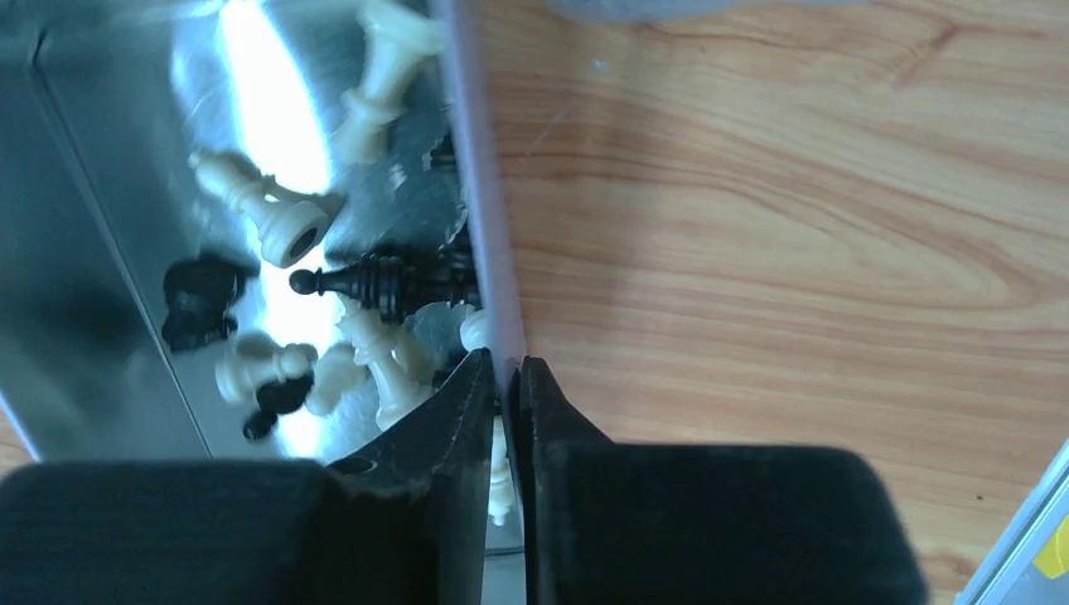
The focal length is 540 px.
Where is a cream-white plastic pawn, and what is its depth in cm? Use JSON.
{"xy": [291, 221], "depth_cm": 14.6}
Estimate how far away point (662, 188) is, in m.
0.153
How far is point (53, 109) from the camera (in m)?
0.143
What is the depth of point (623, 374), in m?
0.177
